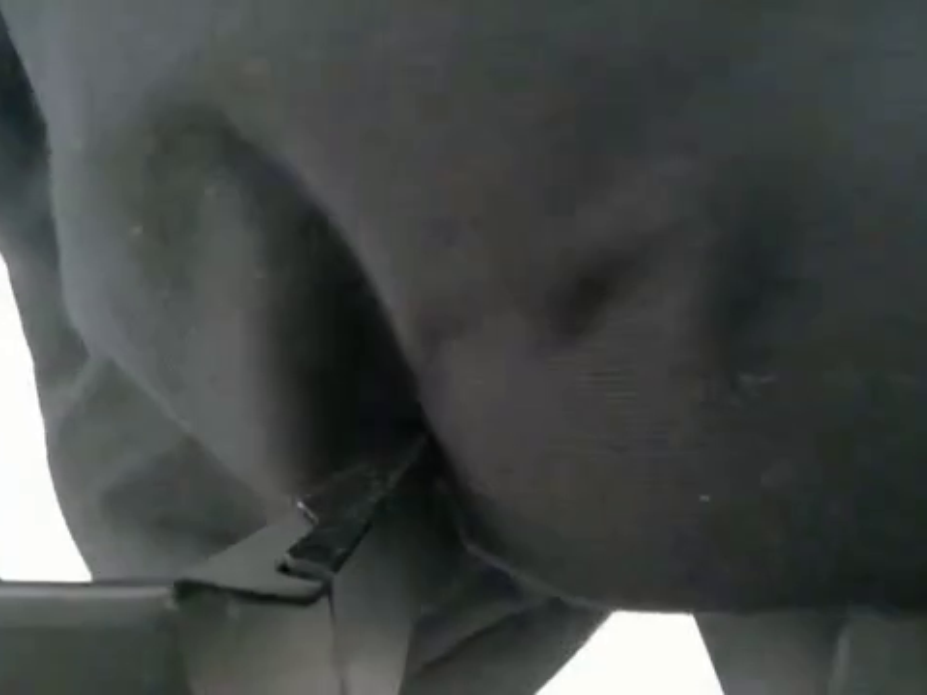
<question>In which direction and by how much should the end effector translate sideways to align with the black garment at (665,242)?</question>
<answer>right: 11 millimeters</answer>
